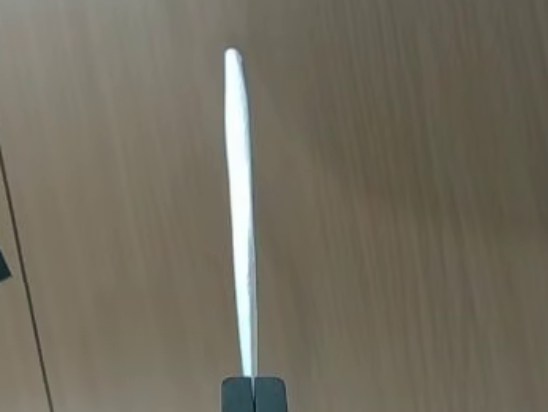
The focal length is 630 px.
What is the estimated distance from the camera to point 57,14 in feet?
1.594

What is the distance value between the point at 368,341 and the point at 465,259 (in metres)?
0.077

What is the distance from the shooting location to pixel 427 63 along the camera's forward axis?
0.336 meters

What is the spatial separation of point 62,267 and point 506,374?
357 mm

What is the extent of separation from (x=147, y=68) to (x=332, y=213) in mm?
172

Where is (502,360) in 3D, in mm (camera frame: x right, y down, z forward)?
(119, 82, 334)

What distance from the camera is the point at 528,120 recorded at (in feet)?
1.028

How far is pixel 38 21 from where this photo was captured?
1.636 ft

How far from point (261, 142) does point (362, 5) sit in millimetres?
99

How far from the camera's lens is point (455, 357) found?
1.138ft

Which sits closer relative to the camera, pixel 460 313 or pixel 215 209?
pixel 460 313

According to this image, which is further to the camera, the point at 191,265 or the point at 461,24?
the point at 191,265

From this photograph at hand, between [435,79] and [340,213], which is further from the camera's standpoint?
[340,213]

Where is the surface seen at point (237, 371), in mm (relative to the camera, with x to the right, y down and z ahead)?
(-25, 115, 427)

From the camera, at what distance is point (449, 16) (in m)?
0.327

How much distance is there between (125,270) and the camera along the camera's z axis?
476 mm

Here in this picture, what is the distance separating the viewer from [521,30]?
0.311 meters

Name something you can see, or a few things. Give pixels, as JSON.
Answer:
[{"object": "straw", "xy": [242, 209]}]
